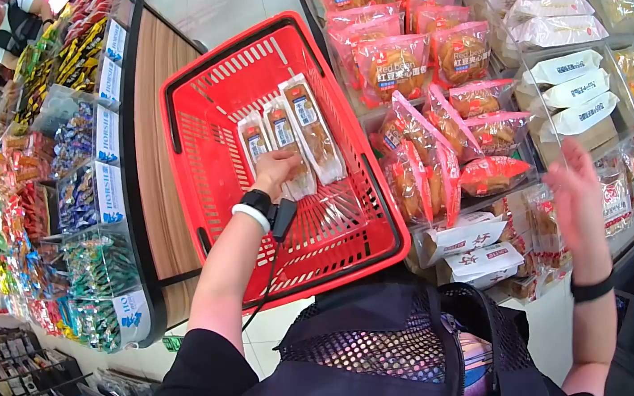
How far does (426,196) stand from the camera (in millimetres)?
385

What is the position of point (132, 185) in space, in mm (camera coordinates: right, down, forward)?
(-582, -26, 723)

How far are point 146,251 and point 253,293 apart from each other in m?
0.487

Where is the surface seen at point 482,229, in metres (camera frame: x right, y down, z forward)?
(0.244, 0.051, 0.353)

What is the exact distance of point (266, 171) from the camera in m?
0.471

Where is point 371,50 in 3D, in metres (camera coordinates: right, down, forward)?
(0.081, -0.221, 0.366)

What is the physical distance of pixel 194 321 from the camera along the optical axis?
28.2 cm

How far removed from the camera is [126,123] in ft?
2.440

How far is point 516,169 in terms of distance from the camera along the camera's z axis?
0.350 metres

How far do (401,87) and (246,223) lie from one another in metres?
0.339

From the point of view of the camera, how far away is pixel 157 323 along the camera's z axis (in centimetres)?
68.7

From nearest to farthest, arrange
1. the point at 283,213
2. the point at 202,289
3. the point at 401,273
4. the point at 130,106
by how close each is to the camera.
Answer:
1. the point at 202,289
2. the point at 401,273
3. the point at 283,213
4. the point at 130,106

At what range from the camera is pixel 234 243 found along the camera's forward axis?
1.253 feet

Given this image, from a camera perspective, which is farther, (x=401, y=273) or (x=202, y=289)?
(x=401, y=273)

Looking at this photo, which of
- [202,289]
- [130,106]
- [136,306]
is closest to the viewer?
[202,289]

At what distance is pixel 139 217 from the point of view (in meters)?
0.725

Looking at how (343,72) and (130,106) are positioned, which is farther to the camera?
(130,106)

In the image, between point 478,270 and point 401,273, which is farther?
point 401,273

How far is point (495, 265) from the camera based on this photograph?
32.8 centimetres

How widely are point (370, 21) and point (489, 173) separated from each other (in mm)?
326

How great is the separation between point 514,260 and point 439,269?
15.9cm

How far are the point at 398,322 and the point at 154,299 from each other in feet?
2.495

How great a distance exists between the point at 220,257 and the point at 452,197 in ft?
1.141
